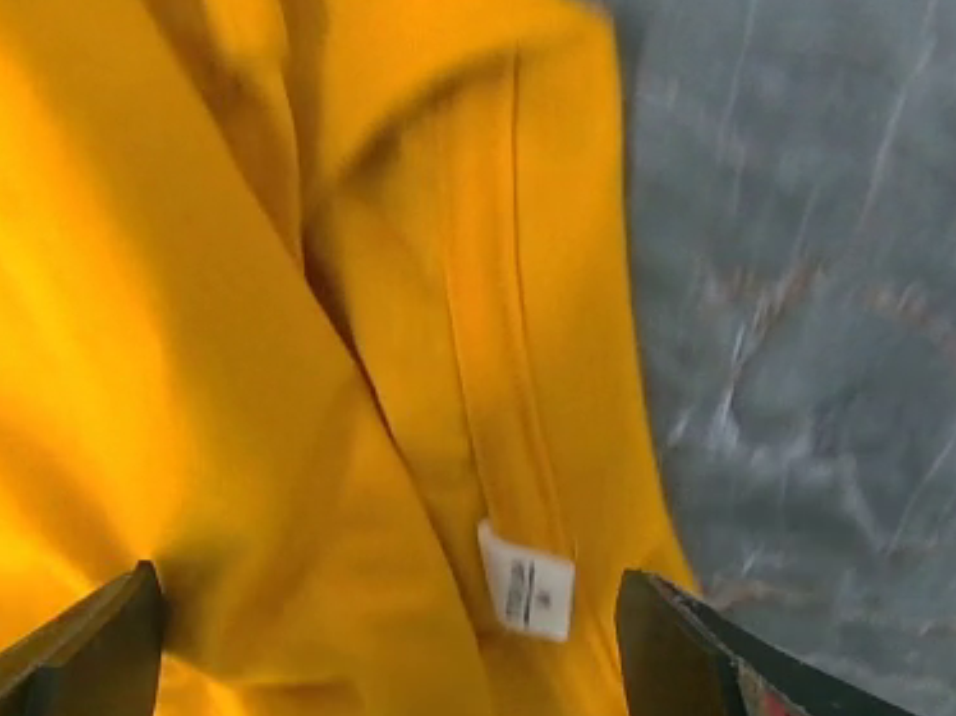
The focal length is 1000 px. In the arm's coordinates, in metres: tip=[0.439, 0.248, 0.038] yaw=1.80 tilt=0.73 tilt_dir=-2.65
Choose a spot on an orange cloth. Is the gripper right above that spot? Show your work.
Orange cloth: at (75, 213)
Going straight down, the gripper lands at: (388, 599)
Offset right in the picture ≈ -0.035 m
Offset up in the picture ≈ 0.055 m
Picture right, in the arm's axes = (cos(yaw), sin(yaw)) = (cos(1.80), sin(1.80)) = (-0.227, 0.974)
Picture up, in the arm's axes = (-sin(yaw), cos(yaw)) = (-0.974, -0.227)
Move = offset right × picture right + offset up × picture up = -0.035 × (-0.227, 0.974) + 0.055 × (-0.974, -0.227) = (-0.046, -0.047) m
Target = tip + move = (0.439, 0.248) + (-0.046, -0.047) = (0.393, 0.201) m
Distance to move = √((-0.046)² + (-0.047)²) = 0.066 m
Lined up (within 0.02 m)? 0.066 ≥ 0.02, so no
